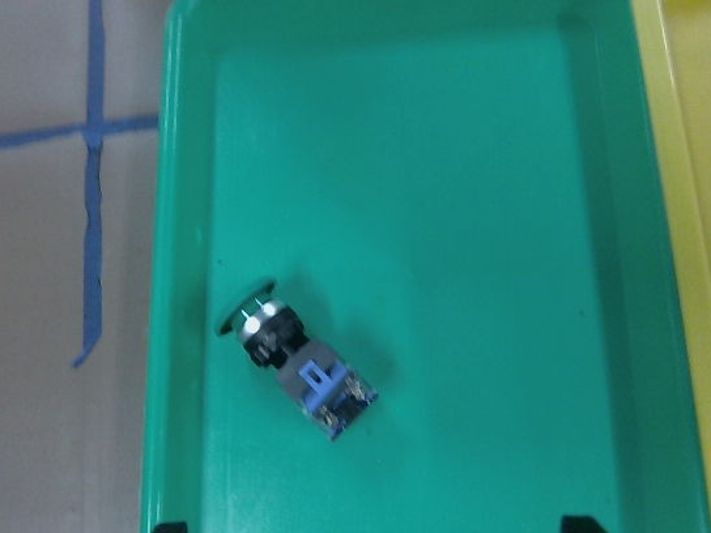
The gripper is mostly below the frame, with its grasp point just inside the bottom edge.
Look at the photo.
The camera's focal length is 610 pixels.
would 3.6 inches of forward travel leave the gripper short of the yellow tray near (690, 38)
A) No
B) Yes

B) Yes

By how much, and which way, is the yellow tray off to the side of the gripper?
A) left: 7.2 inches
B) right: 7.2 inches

B) right: 7.2 inches

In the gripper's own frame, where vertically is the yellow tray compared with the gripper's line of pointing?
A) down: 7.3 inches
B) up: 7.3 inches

B) up: 7.3 inches

